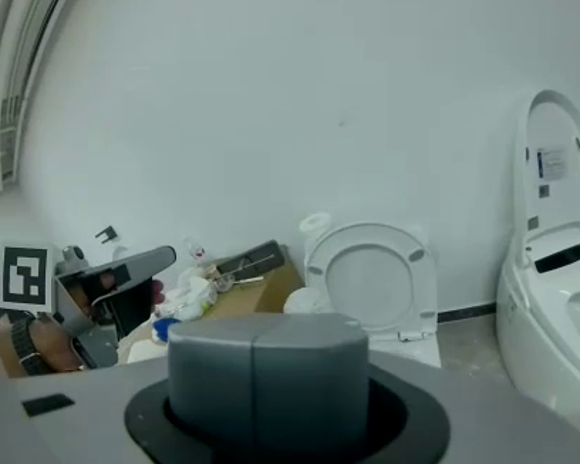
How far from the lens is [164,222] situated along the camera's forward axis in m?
1.131

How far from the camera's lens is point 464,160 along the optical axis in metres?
0.572

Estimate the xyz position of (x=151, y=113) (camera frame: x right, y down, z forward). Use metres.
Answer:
(-0.632, -0.546, 0.817)

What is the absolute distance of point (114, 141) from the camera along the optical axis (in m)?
0.959

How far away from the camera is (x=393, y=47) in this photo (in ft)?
1.595

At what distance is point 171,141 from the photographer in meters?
0.861

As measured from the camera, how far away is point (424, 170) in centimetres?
63.4

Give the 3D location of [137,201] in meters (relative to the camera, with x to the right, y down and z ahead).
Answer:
(-0.908, -0.187, 1.121)

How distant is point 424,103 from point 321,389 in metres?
0.765

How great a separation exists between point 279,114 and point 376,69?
34.5 cm

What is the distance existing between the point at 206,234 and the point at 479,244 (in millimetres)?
1235

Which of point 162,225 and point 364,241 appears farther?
point 162,225

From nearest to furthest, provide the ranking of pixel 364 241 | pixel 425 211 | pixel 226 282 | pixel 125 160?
pixel 364 241, pixel 425 211, pixel 226 282, pixel 125 160

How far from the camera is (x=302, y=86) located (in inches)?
24.62

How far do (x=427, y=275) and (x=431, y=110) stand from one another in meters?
0.496

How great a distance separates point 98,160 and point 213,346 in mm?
1628

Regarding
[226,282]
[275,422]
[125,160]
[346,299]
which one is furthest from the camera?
[125,160]

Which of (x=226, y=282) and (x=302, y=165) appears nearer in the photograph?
(x=302, y=165)

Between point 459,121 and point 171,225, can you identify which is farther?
point 171,225

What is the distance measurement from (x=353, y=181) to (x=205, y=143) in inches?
23.86

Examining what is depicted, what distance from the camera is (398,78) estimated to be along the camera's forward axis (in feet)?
1.733

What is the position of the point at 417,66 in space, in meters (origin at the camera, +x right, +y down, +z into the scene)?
(0.373, -0.494, 0.490)

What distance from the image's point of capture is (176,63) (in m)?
0.677
